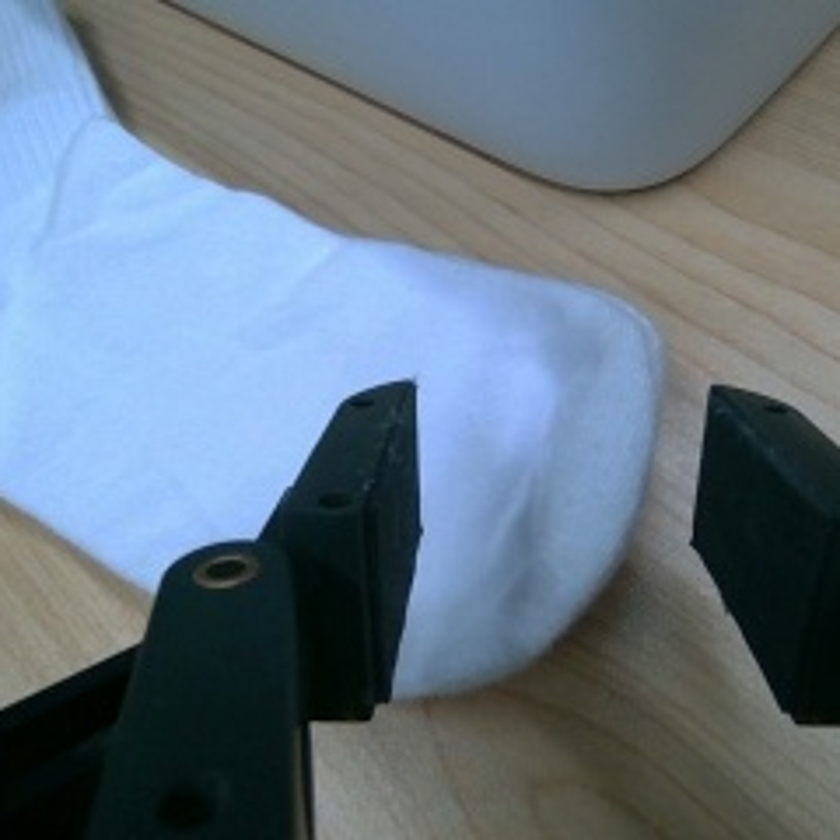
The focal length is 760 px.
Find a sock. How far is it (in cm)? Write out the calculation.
Position in the image: (85, 316)
Edge pixels: (109, 565), (292, 215)
Size in pixels = √((292 − 109)² + (565 − 215)²) = 395 px
True size ≈ 8.2 cm
Distance = focal length × true size / size in pixels = 760 × 8.2 / 395 = 15.8 cm
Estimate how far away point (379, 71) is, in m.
0.18
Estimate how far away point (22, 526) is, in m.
0.15
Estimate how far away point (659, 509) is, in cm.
13.1
